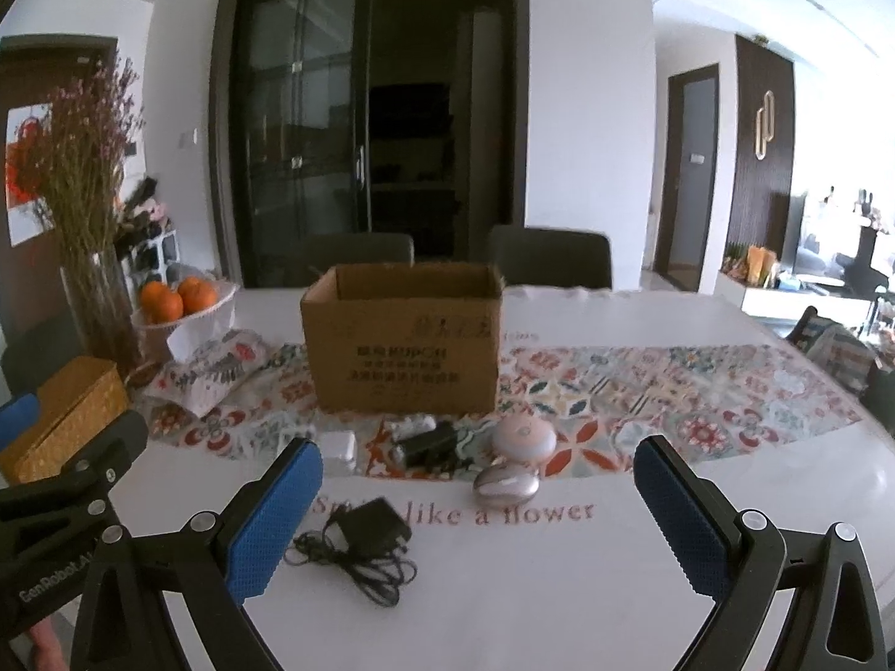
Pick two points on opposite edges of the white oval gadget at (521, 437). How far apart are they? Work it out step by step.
Physical size ≈ 7.0 cm
Edges: (492, 433), (556, 444)
Apparent size = √((556 − 492)² + (444 − 433)²) = 65 px
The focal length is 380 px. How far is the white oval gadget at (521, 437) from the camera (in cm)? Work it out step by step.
Depth = focal length × physical size ÷ apparent size = 380 × 7.0 ÷ 65 = 40.9 cm
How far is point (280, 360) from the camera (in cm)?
57.3
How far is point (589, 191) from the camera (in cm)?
157.6
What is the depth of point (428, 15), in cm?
137.9
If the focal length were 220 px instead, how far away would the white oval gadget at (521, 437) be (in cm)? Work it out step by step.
Depth = focal length × physical size ÷ apparent size = 220 × 7.0 ÷ 65 = 23.7 cm
